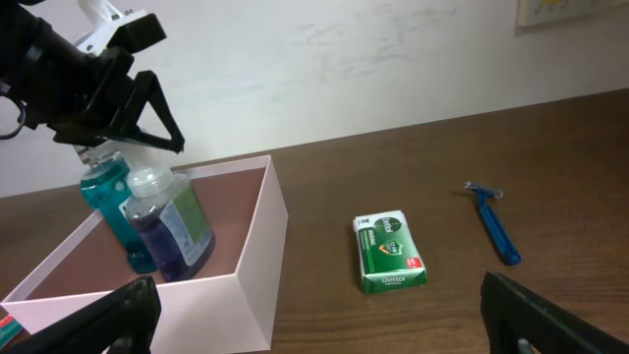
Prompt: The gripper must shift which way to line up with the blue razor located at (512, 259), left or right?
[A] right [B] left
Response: [A] right

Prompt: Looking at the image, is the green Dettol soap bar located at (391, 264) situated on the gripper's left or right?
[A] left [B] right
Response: [B] right

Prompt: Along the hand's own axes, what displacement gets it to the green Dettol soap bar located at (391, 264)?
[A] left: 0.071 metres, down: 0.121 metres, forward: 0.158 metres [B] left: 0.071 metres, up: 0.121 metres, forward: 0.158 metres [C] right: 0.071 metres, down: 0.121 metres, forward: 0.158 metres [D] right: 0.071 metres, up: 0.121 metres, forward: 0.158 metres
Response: [C] right: 0.071 metres, down: 0.121 metres, forward: 0.158 metres

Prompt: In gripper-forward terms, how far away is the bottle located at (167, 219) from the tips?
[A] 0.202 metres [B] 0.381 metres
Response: [A] 0.202 metres

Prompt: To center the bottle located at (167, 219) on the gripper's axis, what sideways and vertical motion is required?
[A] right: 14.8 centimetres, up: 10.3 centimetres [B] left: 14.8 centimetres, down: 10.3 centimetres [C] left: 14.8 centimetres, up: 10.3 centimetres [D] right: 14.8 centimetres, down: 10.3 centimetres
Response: [B] left: 14.8 centimetres, down: 10.3 centimetres

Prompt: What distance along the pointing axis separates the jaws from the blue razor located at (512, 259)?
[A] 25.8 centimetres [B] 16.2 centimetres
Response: [B] 16.2 centimetres

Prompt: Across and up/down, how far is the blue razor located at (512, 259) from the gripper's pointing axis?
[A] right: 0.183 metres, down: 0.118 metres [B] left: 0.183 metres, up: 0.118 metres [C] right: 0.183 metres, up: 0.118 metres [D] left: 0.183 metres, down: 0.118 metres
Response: [A] right: 0.183 metres, down: 0.118 metres

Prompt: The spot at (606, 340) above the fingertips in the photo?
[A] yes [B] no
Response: [B] no

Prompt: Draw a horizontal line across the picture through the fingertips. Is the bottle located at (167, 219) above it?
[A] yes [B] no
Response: [A] yes

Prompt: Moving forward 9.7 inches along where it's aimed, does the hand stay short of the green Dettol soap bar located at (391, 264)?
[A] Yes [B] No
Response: [B] No

